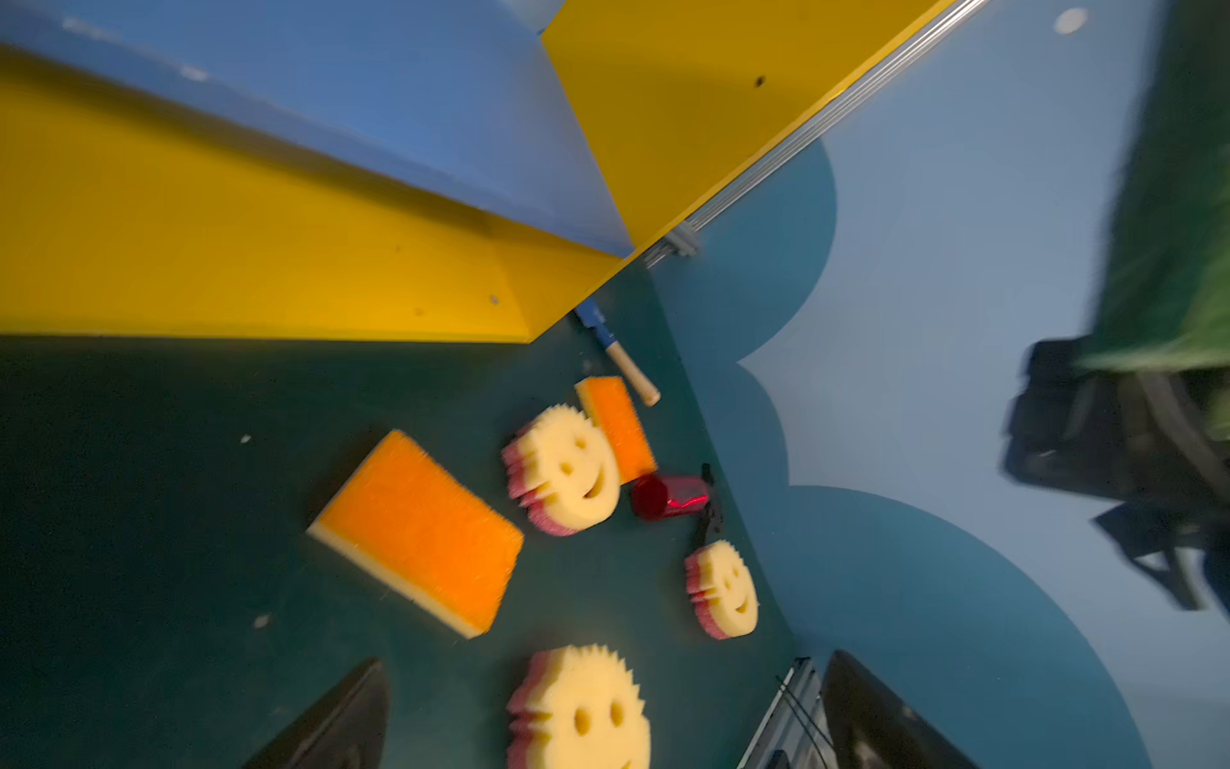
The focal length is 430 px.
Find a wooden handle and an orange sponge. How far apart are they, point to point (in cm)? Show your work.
Wooden handle: pixel (651, 396), depth ≈ 53.9 cm
Orange sponge: pixel (403, 519), depth ≈ 25.2 cm
Gap in the image plane ≈ 19.5 cm
Depth gap = 53.9 - 25.2 = 28.7 cm
Distance = √(gap in the image plane² + depth gap²) = √(19.5² + 28.7²) = 34.7 cm
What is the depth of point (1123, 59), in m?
0.492
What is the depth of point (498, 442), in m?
0.356
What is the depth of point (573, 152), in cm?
32.5
